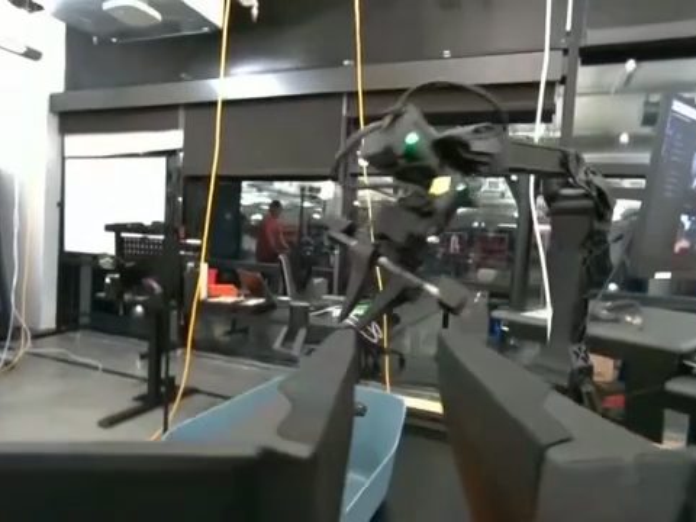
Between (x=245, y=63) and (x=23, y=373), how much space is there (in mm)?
2685

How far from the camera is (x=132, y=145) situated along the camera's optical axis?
3418 millimetres

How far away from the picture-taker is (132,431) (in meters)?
2.547

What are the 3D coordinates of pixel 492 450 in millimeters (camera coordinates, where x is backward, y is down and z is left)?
(-73, 30, -23)

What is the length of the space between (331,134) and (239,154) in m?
0.664

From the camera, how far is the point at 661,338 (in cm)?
107.1

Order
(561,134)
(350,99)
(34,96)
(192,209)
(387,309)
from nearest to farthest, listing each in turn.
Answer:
(387,309) → (561,134) → (350,99) → (192,209) → (34,96)

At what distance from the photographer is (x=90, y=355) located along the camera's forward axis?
377.3 centimetres

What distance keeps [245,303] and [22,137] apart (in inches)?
101.77

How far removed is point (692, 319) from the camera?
1.336 meters

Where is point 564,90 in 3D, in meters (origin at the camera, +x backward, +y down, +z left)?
(-2.398, -0.874, -1.112)

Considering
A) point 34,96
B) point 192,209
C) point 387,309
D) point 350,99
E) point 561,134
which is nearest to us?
point 387,309

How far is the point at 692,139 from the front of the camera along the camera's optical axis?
0.891 metres

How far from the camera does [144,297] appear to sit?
2464mm

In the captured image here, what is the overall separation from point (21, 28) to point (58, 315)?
2.170 metres

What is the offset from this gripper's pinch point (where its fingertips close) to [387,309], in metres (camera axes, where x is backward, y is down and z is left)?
(-0.410, 0.033, -0.033)

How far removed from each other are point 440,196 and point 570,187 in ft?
0.877

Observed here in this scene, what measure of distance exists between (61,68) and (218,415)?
417.5 cm

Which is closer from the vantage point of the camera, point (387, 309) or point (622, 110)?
point (387, 309)

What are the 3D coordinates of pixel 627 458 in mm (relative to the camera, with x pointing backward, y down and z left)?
(-44, 19, -27)

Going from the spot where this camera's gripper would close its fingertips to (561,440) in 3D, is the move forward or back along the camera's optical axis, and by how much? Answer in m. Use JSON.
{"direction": "back", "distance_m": 0.051}

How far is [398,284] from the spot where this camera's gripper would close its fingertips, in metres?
0.404

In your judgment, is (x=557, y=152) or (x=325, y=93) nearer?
(x=557, y=152)

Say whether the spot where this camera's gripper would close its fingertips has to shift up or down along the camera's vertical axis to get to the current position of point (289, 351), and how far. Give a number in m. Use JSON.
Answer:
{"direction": "down", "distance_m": 0.622}

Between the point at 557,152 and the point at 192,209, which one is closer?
the point at 557,152

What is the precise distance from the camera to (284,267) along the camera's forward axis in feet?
10.923

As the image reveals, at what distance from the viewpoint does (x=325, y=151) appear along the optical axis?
9.635ft
